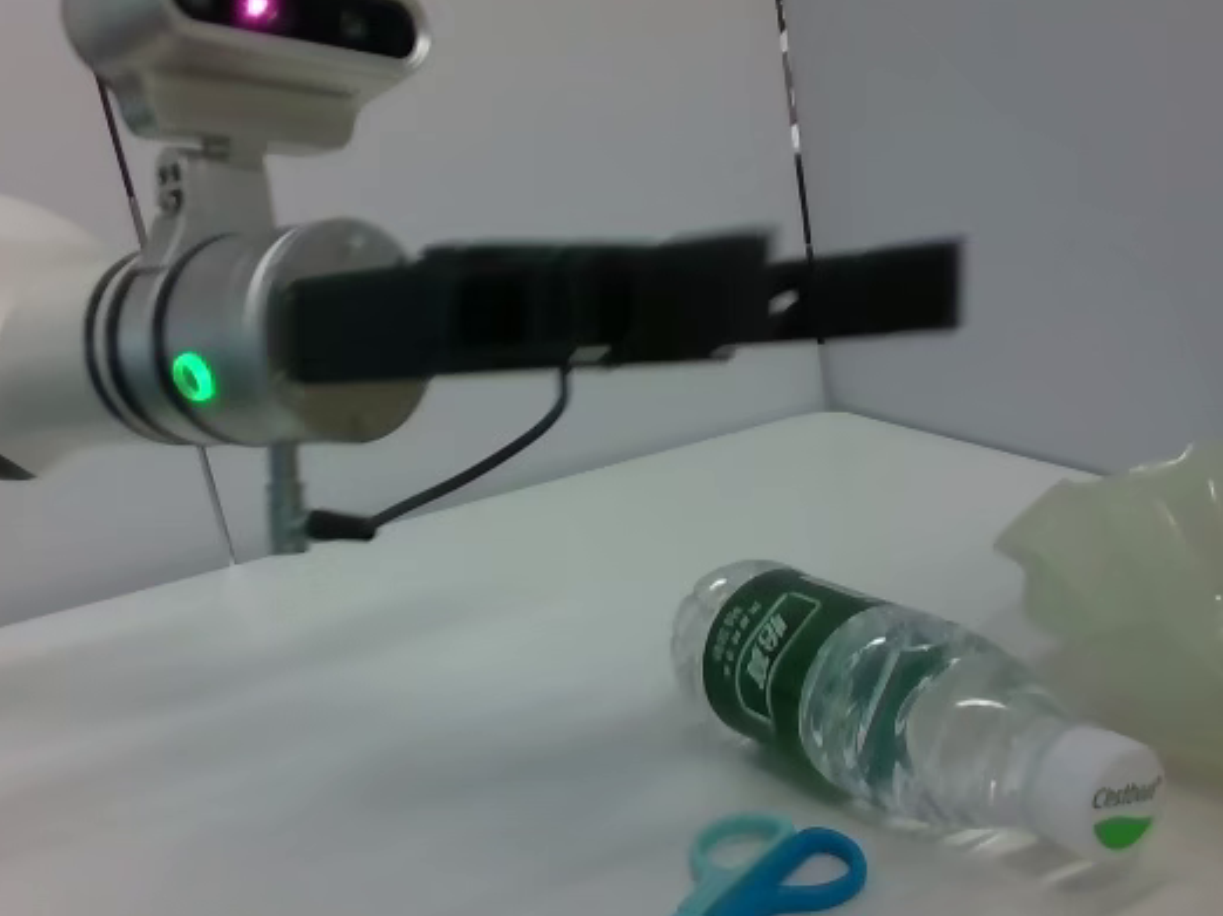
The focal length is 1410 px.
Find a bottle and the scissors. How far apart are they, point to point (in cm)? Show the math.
Bottle: at (907, 708), depth ~ 40.0 cm
Scissors: at (732, 900), depth ~ 39.0 cm
Offset in the image plane ~ 7.2 cm
Depth offset = 40.0 - 39.0 = 1.0 cm
Total distance = sqrt(offset in the image plane**2 + depth offset**2) = sqrt(7.2**2 + 1.0**2) = 7.3 cm
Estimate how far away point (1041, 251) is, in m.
0.708
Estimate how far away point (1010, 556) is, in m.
0.473
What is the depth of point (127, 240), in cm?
78.5
